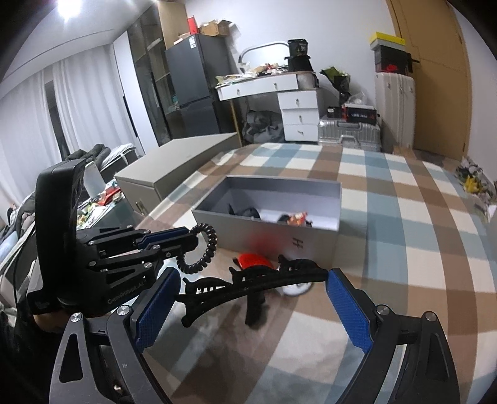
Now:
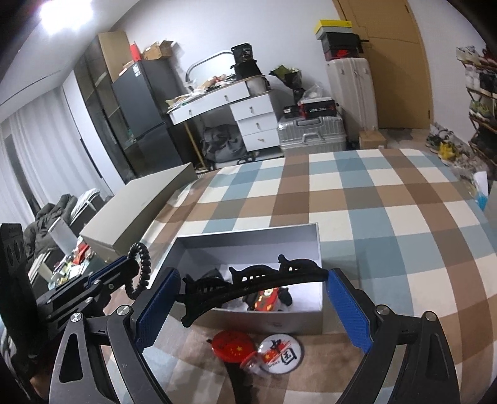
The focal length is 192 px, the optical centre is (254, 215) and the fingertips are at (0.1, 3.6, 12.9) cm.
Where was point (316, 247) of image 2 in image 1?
[338, 204]
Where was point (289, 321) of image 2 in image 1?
[311, 238]
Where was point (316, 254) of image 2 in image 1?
[337, 211]
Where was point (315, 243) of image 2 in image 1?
[338, 201]
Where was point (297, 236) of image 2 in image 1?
[325, 191]
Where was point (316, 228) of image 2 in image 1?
[341, 185]
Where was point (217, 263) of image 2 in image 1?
[253, 206]
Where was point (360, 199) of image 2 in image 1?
[378, 187]
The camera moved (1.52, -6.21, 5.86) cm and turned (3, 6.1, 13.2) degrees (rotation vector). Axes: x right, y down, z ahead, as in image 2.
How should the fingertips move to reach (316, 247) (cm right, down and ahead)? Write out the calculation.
Match in image 1: (338, 204)
Lens distortion: too large to triangulate
Depth by eye ≈ 20.8 cm
Right of the camera ≈ 7.0 cm
Down from the camera ≈ 3.6 cm
Offset = (right, down, depth) - fingertips = (7.0, 3.6, 20.8) - (0.1, 3.6, 12.9) = (6.9, 0.0, 7.9) cm
Would closing now pinch that exact spot? no
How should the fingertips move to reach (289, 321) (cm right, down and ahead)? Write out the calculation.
Match in image 1: (311, 238)
Lens distortion: too large to triangulate
Depth by eye ≈ 13.8 cm
Right of the camera ≈ 2.8 cm
Down from the camera ≈ 8.7 cm
Offset = (right, down, depth) - fingertips = (2.8, 8.7, 13.8) - (0.1, 3.6, 12.9) = (2.7, 5.1, 0.9) cm
Would closing now pinch that exact spot? no
